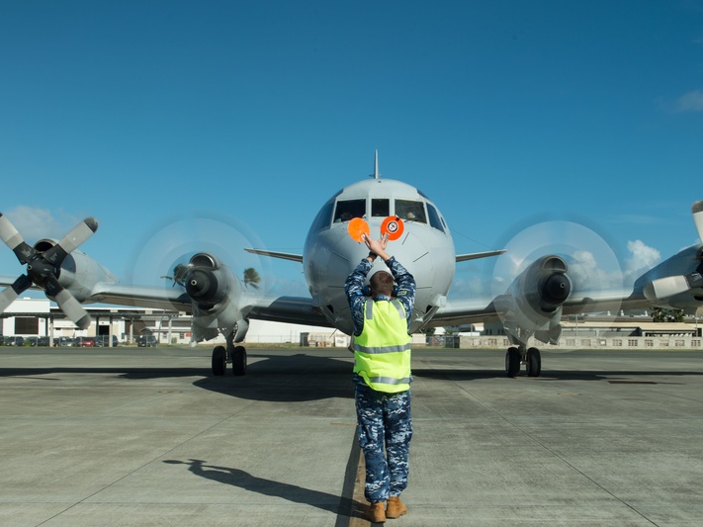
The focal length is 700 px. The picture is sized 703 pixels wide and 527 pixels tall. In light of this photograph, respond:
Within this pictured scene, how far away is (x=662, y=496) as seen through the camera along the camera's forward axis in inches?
214

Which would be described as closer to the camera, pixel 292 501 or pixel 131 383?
pixel 292 501

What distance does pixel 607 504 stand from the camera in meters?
5.19

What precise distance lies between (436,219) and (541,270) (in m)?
3.67

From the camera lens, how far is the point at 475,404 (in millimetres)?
11949

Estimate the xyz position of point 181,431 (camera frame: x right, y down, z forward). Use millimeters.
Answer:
(-2148, 2126, 8909)

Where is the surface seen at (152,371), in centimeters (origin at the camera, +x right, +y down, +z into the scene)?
(-598, 325, 2124)

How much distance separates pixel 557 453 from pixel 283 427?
11.9ft

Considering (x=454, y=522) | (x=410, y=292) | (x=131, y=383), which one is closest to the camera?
(x=454, y=522)

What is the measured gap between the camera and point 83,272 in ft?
55.5

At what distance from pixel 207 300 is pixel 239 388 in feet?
7.47

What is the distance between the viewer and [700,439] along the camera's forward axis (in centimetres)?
819

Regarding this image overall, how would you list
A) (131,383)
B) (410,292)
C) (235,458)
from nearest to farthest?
(410,292) → (235,458) → (131,383)

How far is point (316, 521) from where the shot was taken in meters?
4.82

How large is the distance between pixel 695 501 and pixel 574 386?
36.8ft

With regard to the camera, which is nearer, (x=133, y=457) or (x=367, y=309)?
(x=367, y=309)

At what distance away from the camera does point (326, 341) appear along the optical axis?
69.8 m

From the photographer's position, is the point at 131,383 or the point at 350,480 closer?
the point at 350,480

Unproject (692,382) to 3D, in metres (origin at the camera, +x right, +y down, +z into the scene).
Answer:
(8.75, 3.04, 17.73)

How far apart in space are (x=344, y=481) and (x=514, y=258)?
11.5 m

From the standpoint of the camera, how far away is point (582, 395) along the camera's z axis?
1358 cm

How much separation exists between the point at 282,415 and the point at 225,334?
6696 millimetres

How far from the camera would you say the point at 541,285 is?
52.5 ft
